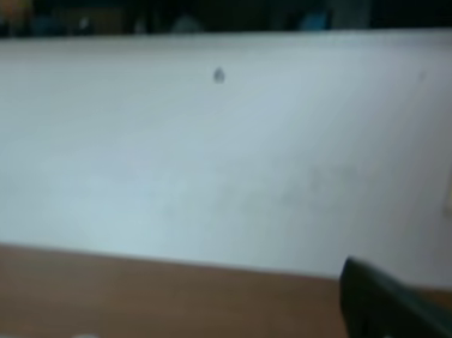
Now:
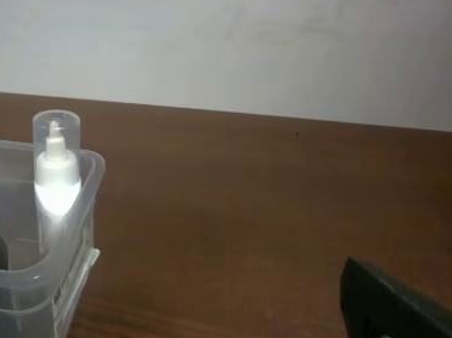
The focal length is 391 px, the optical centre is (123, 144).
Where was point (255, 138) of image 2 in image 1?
[252, 299]
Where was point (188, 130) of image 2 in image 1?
[192, 289]
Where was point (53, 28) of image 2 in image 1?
[72, 194]
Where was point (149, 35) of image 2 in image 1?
[154, 202]
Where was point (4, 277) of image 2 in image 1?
out of view
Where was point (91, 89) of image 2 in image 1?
[104, 244]
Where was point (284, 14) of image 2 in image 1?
[269, 189]
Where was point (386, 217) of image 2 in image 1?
out of view
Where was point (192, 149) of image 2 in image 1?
[195, 313]
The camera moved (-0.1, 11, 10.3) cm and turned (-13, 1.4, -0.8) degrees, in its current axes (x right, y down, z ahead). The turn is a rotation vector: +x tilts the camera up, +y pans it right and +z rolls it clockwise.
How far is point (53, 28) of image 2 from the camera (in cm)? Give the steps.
Match in image 1: (72, 194)
Lens distortion: small
Without the rotation = (72, 194) rotated by (13, -1.4, 0.8) degrees = (62, 104)
Disparity in y = 104 − 28 = 76 px
Pixels from centre = 104 − 144 = -40 px
Depth = (focal length × move down − pixels from centre × move ahead) / disparity = (391 × 11 − (-40) × 10.3) / 76 = (4301 − (-412)) / 76 = 4713 / 76 = 62.0 cm
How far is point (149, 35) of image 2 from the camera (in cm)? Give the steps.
Match in image 1: (154, 202)
Lens distortion: small
Without the rotation = (154, 202) rotated by (13, -1.4, 0.8) degrees = (144, 113)
Disparity in y = 113 − 35 = 78 px
Pixels from centre = 113 − 144 = -31 px
Depth = (focal length × move down − pixels from centre × move ahead) / disparity = (391 × 11 − (-31) × 10.3) / 78 = (4301 − (-319.3)) / 78 = 4620.3 / 78 = 59.2 cm
